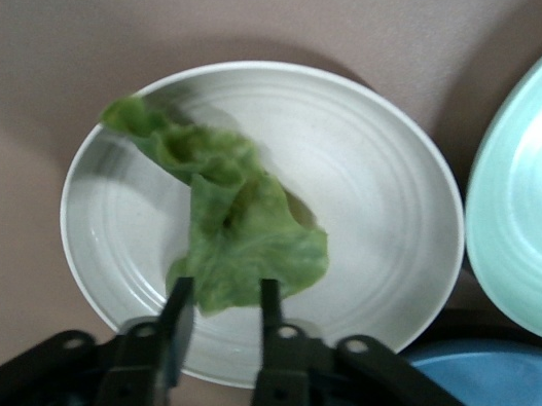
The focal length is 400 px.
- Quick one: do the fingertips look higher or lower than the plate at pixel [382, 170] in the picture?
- In the picture, the fingertips appear lower than the plate at pixel [382, 170].
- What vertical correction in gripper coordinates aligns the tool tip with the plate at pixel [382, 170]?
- It's 5.7 cm up.
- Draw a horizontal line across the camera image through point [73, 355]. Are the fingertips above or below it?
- The fingertips appear above point [73, 355] in the camera image.
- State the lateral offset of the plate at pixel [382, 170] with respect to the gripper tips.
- Estimate: 7.2 cm right.
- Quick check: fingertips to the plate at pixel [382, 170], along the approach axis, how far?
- 2.8 cm more.
